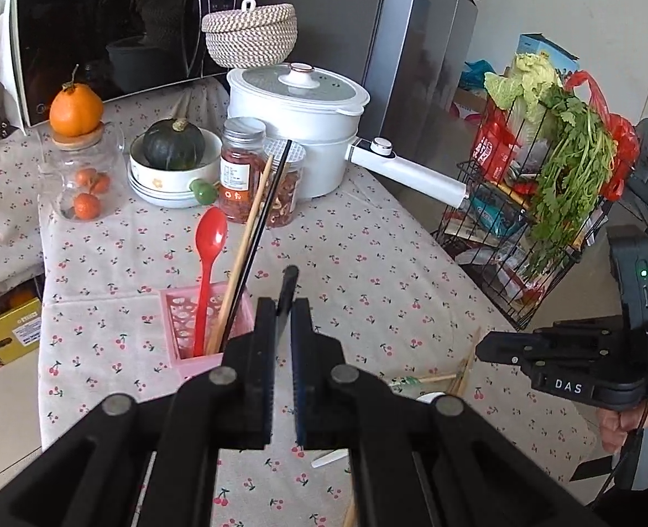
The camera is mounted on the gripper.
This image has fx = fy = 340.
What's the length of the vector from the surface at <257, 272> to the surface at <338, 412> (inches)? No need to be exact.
Approximately 15in.
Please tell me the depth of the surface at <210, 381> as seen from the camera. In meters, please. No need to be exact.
Roughly 0.08m from the viewpoint.
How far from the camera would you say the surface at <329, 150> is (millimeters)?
Roughly 499mm.
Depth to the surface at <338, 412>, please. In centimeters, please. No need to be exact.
Maybe 8cm.
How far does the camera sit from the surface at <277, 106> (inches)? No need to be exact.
17in, roughly.
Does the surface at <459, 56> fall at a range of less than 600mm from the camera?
Nope
